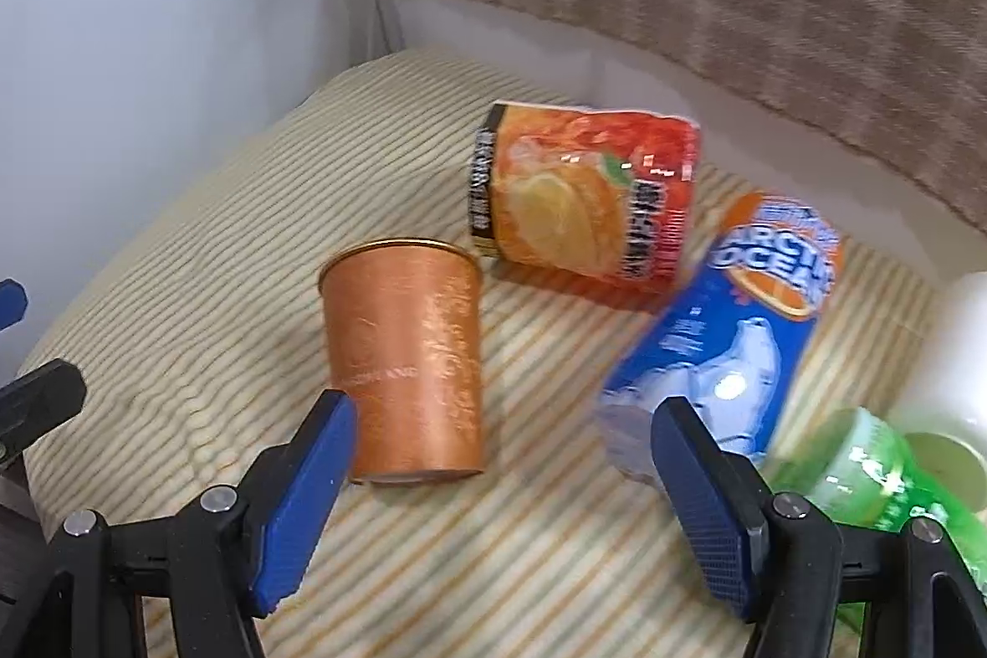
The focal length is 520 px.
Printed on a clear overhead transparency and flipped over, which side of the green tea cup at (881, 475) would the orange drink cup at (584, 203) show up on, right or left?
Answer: Right
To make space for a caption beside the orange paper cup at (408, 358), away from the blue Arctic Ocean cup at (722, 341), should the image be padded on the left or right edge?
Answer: Left
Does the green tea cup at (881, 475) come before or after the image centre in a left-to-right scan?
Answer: After
